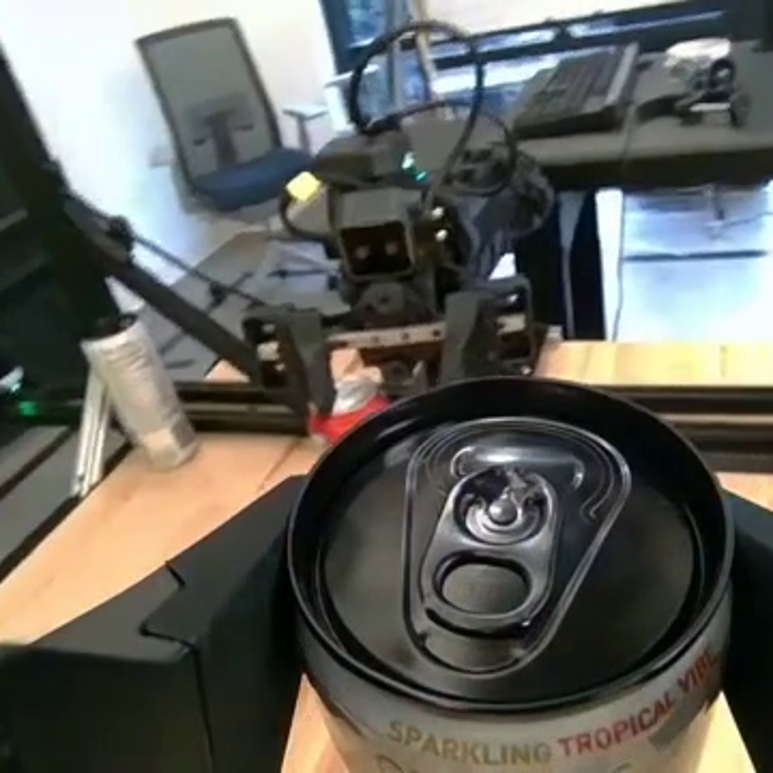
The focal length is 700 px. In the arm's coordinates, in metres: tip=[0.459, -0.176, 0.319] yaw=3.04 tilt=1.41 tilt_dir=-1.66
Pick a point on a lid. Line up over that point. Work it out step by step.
Lid: at (509, 567)
Where the gripper would land: (516, 504)
Offset right in the image ≈ -0.002 m
Offset up in the image ≈ -0.023 m
Image right, in the arm's axes = (cos(yaw), sin(yaw)) = (cos(3.04), sin(3.04)) = (-0.995, 0.101)
Image up, in the arm's axes = (-sin(yaw), cos(yaw)) = (-0.101, -0.995)
Move = offset right * image right + offset up * image up = -0.002 * (-0.995, 0.101) + (-0.023) * (-0.101, -0.995) = (0.004, 0.023) m
New position = tip + move = (0.459, -0.176) + (0.004, 0.023) = (0.463, -0.153) m
Distance to move = sqrt(0.004^2 + 0.023^2) = 0.023 m
Already lined up (within 0.02 m)? 0.023 >= 0.02, so no
